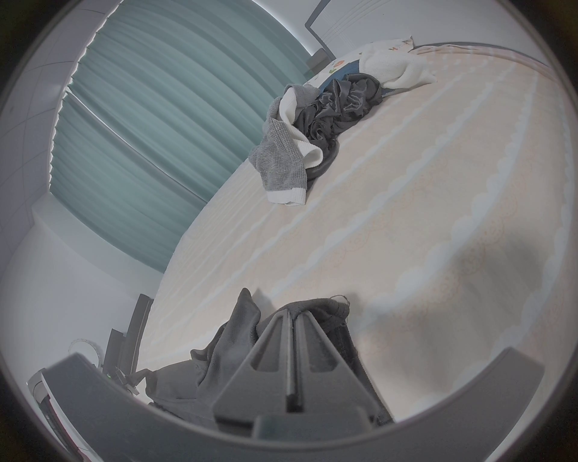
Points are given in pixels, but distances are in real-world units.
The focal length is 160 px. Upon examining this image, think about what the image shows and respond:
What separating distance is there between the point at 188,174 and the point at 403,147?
1699mm

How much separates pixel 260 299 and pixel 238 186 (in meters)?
0.550

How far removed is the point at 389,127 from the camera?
0.621ft

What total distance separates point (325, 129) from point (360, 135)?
0.237 ft

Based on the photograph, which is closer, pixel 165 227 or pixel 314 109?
pixel 314 109

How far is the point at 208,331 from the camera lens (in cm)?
21.8

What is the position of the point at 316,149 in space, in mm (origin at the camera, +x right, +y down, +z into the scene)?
(42, -123, 219)

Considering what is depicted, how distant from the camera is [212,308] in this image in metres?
0.247

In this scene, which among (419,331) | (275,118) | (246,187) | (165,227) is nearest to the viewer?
(419,331)

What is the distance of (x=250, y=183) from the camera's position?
50.6 centimetres

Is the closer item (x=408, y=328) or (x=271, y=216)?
(x=408, y=328)

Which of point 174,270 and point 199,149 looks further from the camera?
point 199,149

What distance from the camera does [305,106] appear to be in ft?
0.805

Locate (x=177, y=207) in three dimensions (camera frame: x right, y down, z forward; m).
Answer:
(-1.247, -0.262, 1.515)

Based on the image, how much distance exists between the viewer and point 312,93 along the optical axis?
247 millimetres

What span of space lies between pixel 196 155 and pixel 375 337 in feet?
5.499

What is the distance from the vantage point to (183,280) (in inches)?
18.98

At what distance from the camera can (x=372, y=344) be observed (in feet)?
0.278

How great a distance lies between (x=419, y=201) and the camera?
0.368 feet

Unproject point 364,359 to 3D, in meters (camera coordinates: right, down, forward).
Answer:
(0.052, 0.087, 0.082)

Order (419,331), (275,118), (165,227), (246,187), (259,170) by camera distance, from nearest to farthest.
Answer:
(419,331)
(275,118)
(259,170)
(246,187)
(165,227)

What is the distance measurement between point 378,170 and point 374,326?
0.164 meters

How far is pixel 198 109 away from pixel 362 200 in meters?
1.565
